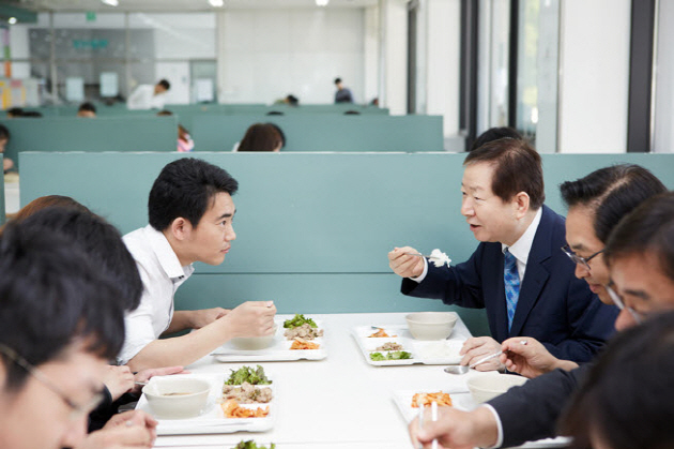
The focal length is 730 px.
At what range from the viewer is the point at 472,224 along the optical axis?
204 cm

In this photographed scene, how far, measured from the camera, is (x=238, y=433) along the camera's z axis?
1.39 m

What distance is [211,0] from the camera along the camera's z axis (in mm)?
11219

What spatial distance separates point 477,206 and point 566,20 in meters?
1.58

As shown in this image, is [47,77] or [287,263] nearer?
[287,263]

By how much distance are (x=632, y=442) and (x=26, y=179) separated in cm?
226

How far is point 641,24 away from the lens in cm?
310

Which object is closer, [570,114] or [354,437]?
[354,437]

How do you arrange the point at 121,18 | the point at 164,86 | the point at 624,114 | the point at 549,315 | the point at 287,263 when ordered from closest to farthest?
the point at 549,315 → the point at 287,263 → the point at 624,114 → the point at 164,86 → the point at 121,18

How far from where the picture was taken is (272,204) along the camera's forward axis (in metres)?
2.40

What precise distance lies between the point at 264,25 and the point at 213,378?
11.6 meters

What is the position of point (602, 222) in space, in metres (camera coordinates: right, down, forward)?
(0.54, 0.00, 1.49)

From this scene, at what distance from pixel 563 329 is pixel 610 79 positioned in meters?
1.65

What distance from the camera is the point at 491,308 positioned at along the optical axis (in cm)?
212

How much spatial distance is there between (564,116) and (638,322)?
2791 millimetres

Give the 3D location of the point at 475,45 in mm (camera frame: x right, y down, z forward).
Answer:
(1245, -1606, 6570)

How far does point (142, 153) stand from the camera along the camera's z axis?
2.41 metres

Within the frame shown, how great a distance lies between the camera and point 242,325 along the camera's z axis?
1806mm

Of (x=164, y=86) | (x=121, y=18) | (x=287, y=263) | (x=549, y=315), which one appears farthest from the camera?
(x=121, y=18)

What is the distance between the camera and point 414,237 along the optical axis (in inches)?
94.6

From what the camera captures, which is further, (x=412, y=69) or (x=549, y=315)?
(x=412, y=69)

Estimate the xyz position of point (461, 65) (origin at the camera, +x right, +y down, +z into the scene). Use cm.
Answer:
(118, -150, 691)

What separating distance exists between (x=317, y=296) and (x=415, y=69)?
7223 mm
